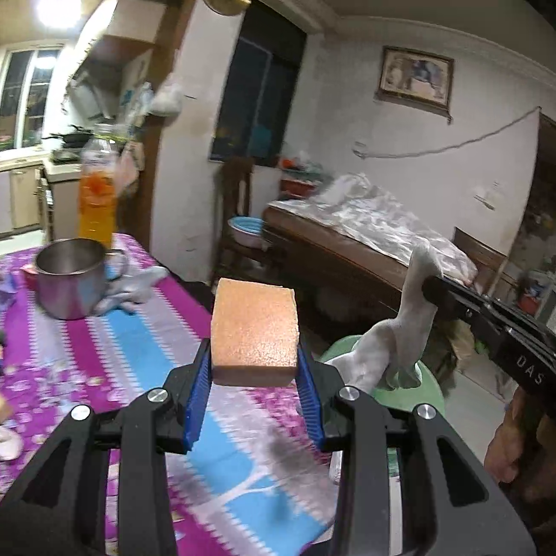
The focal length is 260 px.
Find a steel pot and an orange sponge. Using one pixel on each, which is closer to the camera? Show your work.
Steel pot: pixel (72, 279), depth ≈ 31.4 cm
Orange sponge: pixel (255, 331), depth ≈ 11.0 cm
Compare the depths: 11.0 < 31.4
Closer: orange sponge
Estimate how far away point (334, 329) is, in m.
1.338
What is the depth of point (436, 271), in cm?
14.3
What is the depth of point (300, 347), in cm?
10.6
